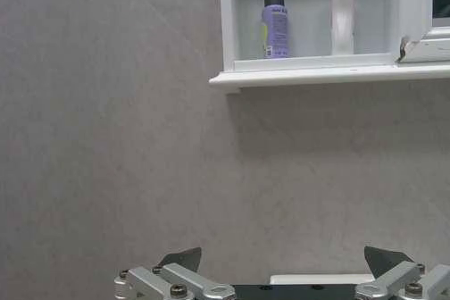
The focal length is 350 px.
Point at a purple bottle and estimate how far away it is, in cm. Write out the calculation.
Pixel: (275, 12)
Endpoints: (263, 24), (287, 23)
Size in pixels = √((287 − 263)² + (24 − 23)²) = 24 px
Real size ≈ 4.0 cm
Distance from the camera = focal length × real size / size in pixels = 350 × 4.0 / 24 = 58.3 cm
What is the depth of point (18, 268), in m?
0.739
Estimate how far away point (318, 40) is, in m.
0.638
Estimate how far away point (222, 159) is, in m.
0.675
